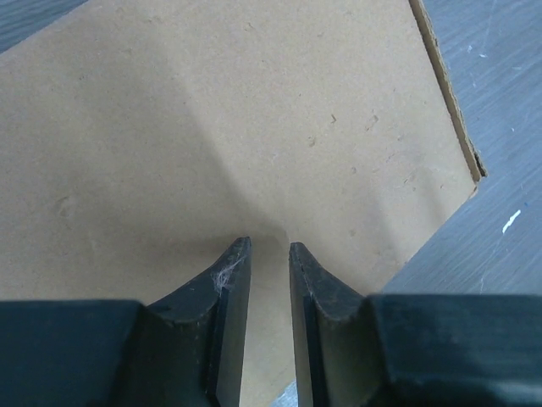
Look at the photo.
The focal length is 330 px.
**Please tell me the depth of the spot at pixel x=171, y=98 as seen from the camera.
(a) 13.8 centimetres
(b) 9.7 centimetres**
(a) 13.8 centimetres

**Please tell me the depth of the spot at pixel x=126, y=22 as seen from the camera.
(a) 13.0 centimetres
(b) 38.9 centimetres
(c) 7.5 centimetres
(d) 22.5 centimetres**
(a) 13.0 centimetres

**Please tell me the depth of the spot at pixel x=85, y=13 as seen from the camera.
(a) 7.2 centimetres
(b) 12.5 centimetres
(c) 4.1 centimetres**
(b) 12.5 centimetres

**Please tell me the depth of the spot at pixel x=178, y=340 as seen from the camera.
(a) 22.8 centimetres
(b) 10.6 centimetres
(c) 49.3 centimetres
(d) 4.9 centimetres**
(d) 4.9 centimetres

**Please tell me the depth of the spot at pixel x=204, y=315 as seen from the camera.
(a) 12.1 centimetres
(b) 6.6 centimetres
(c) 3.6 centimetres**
(b) 6.6 centimetres

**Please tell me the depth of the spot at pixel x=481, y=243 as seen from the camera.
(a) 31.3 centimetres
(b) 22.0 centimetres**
(a) 31.3 centimetres

